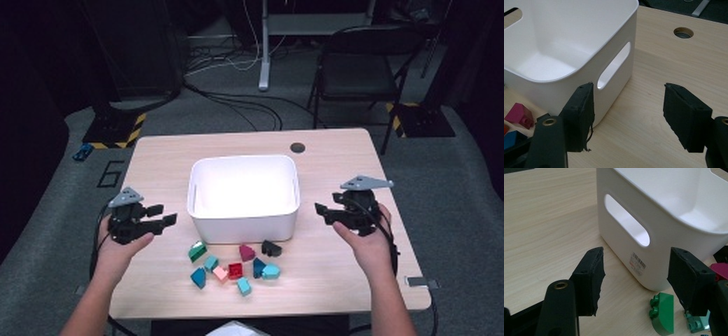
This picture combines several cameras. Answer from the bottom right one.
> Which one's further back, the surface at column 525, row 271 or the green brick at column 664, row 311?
The surface at column 525, row 271
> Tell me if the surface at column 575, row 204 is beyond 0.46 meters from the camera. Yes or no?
No
